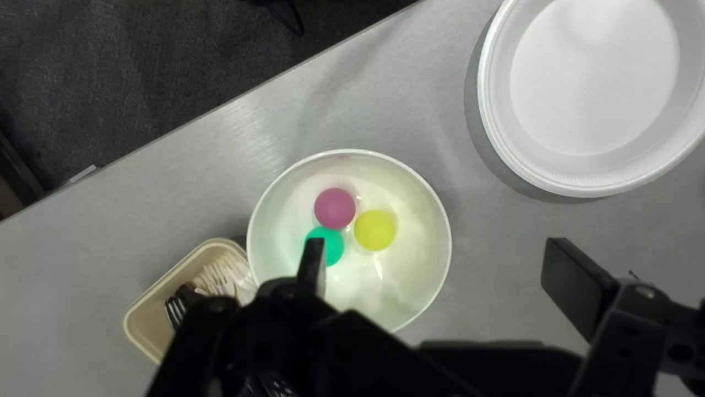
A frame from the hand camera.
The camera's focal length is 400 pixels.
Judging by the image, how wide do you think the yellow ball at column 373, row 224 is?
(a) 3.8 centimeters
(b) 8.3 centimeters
(a) 3.8 centimeters
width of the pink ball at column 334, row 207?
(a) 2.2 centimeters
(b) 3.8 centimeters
(b) 3.8 centimeters
